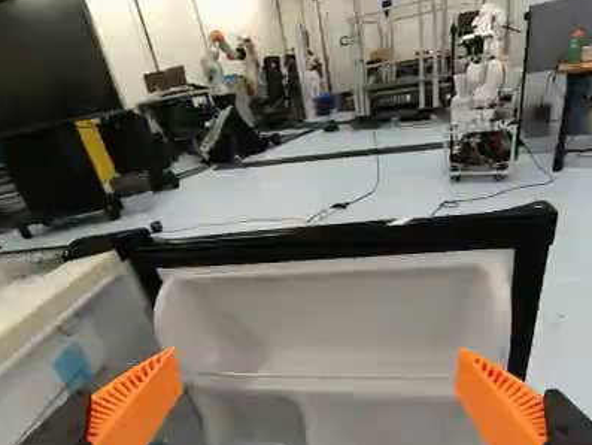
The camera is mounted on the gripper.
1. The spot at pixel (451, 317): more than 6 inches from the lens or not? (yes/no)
Yes
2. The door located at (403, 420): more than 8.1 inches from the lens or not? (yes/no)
Yes
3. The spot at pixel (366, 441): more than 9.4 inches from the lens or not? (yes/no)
Yes
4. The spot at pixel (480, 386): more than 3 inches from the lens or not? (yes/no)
Yes
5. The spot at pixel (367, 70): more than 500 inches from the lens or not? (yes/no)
No
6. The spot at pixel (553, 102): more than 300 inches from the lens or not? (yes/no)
No
